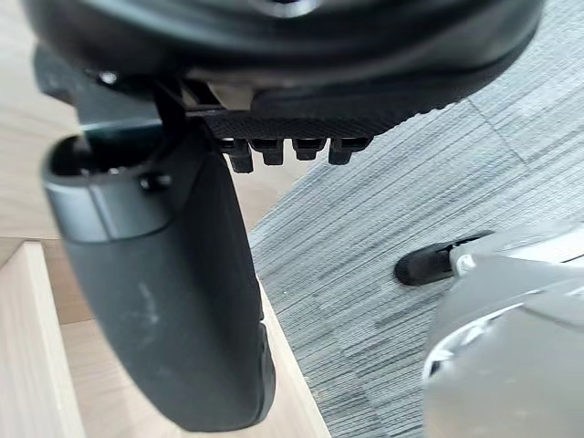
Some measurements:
Operator: From this vantage point, how far off is the point at x=339, y=352?
Robot: Somewhere near 0.593 m.
Operator: Need depth of the point at x=568, y=49 from the camera.
Robot: About 0.466 m.
Operator: Please report the distance between the lens and the point at x=139, y=333.
Robot: That's 0.055 m.
Operator: Need depth of the point at x=361, y=383 from the camera.
Robot: The point at x=361, y=383 sits about 0.569 m away.
Operator: what is distance of the point at x=304, y=234 to the camera
Robot: Estimated at 0.655 m.
Operator: What is the distance between the camera and the point at x=387, y=282?
Robot: The depth is 0.566 m.
Operator: Give me the depth of the point at x=554, y=197.
Robot: I'd estimate 0.460 m.
Operator: Estimate the true distance between the point at x=554, y=197 and the point at x=568, y=49.
Robot: Roughly 0.266 m.
